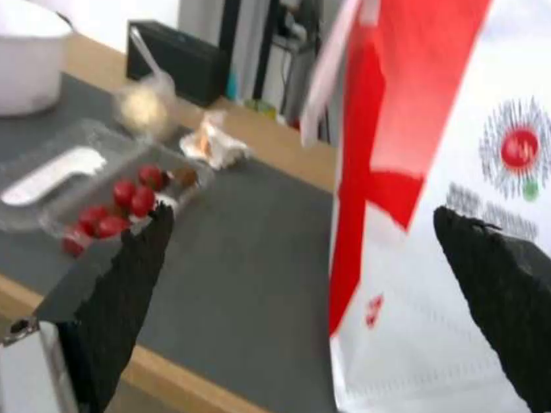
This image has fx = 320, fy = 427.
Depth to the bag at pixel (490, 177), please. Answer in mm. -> ~197 mm
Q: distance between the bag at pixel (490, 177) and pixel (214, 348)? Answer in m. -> ~0.235 m
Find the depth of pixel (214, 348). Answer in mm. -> ~286 mm
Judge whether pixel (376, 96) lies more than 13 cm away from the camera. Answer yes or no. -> yes
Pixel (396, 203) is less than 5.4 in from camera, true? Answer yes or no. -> no
